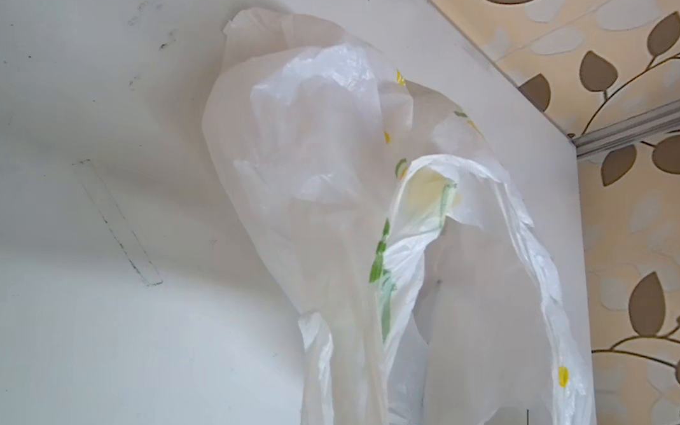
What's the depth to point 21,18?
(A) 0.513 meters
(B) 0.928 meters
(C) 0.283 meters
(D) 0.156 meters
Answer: (C)
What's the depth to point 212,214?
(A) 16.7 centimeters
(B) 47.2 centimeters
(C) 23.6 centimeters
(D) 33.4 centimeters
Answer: (D)
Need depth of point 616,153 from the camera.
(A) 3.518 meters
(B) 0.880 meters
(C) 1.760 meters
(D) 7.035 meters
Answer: (B)
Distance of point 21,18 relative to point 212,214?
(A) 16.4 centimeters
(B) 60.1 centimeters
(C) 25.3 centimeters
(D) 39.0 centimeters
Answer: (A)
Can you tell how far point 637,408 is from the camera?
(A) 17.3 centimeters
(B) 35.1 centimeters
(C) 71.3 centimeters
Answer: (C)
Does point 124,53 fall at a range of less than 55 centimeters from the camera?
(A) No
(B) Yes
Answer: (B)
